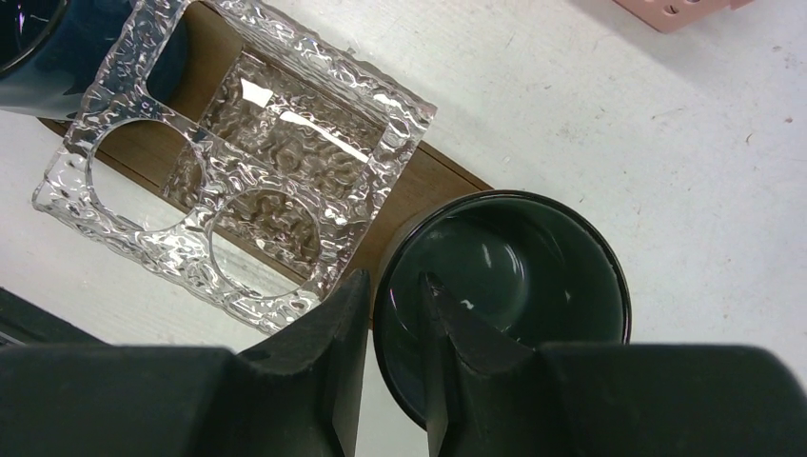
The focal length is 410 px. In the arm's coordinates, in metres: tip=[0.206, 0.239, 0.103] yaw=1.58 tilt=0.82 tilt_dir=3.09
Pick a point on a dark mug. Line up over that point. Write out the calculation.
Dark mug: pixel (60, 33)
Spot straight below the gripper: (392, 278)
Offset right in the picture: about -0.104 m
Offset up in the picture: about 0.080 m
Picture right, in the arm's axes = (cos(yaw), sin(yaw)) = (cos(1.58), sin(1.58)) = (-0.009, 1.000)
Picture up, in the arm's axes = (-sin(yaw), cos(yaw)) = (-1.000, -0.009)
Move = offset right * picture right + offset up * picture up = -0.104 * (-0.009, 1.000) + 0.080 * (-1.000, -0.009) = (-0.079, -0.105) m
Goal = tip + move = (0.206, 0.239) + (-0.079, -0.105) = (0.127, 0.134) m
Length of the move = sqrt((-0.079)^2 + (-0.105)^2) = 0.131 m
Lined up before moving (within 0.02 m)? 0.131 >= 0.02, so no
